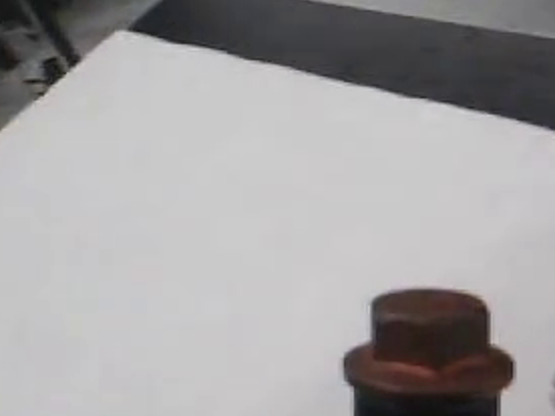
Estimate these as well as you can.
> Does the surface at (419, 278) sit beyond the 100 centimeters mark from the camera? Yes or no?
no
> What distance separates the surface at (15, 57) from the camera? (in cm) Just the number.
251.8
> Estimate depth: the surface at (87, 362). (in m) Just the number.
0.549
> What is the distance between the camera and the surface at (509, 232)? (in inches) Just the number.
19.4
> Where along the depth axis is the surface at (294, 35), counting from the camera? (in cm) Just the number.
71.1
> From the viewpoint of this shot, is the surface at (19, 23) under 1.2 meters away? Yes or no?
no
